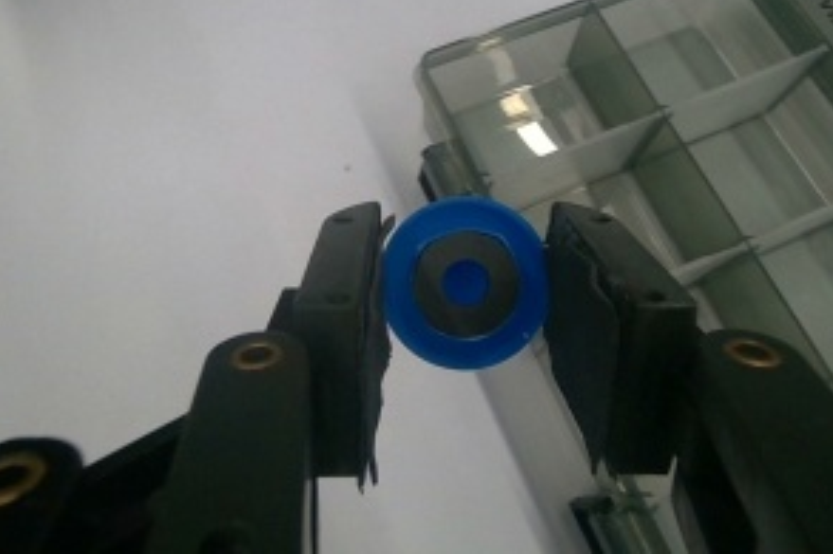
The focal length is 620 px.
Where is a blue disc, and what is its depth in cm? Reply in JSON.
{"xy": [464, 214], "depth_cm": 9.0}
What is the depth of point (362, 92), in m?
0.247
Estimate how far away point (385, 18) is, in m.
0.260
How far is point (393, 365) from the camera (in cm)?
20.7
